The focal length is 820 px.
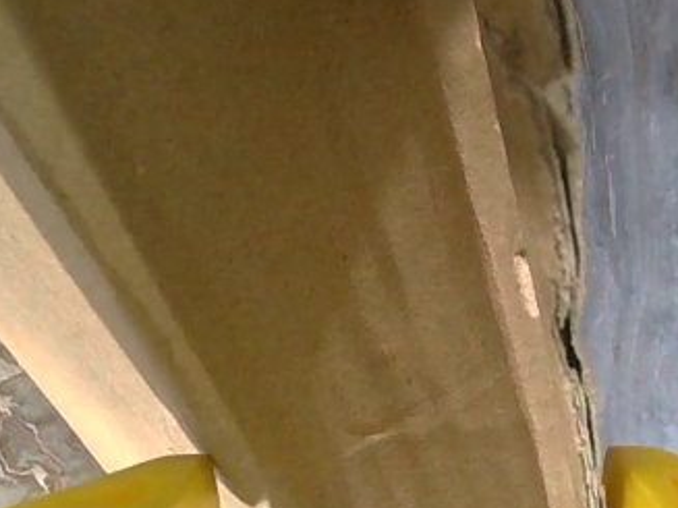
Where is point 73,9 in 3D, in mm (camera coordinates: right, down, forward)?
(-21, -19, 64)

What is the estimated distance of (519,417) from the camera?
9.4 cm

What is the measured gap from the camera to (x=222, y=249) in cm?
7.5

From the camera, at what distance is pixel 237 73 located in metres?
0.069

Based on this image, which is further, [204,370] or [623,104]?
[623,104]

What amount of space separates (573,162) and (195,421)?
47 mm

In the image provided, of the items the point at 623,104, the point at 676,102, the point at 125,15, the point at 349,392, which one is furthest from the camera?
the point at 676,102

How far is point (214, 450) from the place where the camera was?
0.089 meters

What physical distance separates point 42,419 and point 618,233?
1.202 feet

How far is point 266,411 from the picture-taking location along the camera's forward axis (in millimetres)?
84

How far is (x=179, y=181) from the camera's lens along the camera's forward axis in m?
0.071

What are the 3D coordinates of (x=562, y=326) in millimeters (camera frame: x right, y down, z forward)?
(24, 8, 88)

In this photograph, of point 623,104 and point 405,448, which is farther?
point 623,104

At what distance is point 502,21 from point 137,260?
39 millimetres

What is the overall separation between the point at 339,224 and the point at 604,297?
1.547ft

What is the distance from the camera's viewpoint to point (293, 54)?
0.230ft

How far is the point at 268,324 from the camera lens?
0.079 meters

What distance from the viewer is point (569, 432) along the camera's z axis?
0.096 metres

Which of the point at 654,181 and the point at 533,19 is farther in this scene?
the point at 654,181

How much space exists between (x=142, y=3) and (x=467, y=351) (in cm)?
4.8

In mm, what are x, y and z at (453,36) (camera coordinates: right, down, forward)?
(10, -20, 73)

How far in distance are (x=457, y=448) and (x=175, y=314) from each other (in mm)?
37

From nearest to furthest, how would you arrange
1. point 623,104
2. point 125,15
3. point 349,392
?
point 125,15 → point 349,392 → point 623,104
